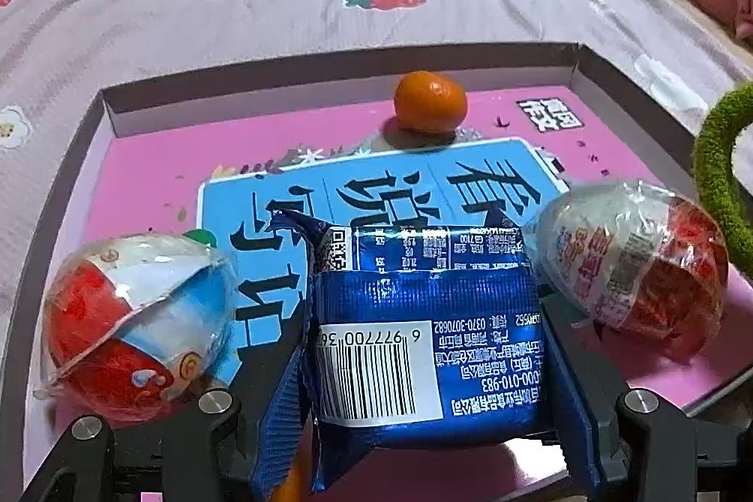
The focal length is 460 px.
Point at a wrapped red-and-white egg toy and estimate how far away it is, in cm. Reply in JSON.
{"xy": [138, 330], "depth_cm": 9.7}
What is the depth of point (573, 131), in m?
0.26
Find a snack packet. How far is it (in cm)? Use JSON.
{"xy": [427, 330], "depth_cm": 9.5}
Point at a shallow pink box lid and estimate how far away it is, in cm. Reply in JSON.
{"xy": [337, 67], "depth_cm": 24.9}
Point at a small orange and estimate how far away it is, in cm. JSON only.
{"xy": [430, 103], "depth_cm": 22.2}
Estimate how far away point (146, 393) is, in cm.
9.7
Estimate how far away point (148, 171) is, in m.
0.20
